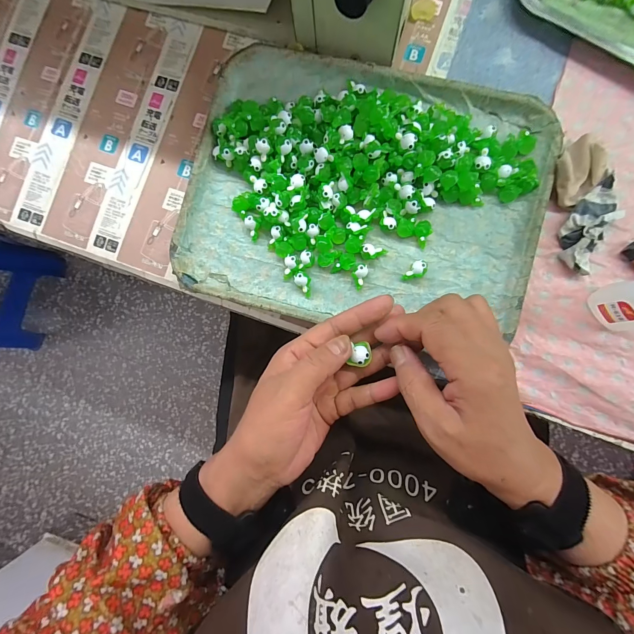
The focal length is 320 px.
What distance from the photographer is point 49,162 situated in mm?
361

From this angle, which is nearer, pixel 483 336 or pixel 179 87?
pixel 483 336

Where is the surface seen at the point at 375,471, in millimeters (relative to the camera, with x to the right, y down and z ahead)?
(53, 139, 286)

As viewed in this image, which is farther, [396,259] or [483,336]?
[396,259]

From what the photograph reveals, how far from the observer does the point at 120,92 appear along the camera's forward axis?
0.359 meters

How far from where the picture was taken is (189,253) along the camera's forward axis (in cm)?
33.2

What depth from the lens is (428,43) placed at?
335 mm

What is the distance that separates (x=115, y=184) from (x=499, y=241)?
41.4 cm

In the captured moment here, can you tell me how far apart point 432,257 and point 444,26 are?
25.0 cm

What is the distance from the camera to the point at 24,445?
1176mm

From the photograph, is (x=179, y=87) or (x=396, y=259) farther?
(x=179, y=87)

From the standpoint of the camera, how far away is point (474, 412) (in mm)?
195

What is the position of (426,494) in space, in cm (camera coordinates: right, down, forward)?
(9.6, 15.5, 27.7)

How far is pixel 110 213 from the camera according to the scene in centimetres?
35.0

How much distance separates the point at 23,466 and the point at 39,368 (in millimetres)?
369

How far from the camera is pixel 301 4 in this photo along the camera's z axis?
29.3 centimetres

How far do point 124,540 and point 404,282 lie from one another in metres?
0.306

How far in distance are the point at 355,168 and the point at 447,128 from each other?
9.5 cm

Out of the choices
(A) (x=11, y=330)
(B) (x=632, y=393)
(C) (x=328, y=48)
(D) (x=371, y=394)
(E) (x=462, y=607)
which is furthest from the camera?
(A) (x=11, y=330)

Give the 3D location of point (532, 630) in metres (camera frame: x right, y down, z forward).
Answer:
(0.113, 0.165, 0.167)

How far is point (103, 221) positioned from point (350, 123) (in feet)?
0.933

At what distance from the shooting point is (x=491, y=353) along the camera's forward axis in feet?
0.665

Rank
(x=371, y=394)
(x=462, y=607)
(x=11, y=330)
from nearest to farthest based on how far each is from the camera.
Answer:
1. (x=462, y=607)
2. (x=371, y=394)
3. (x=11, y=330)
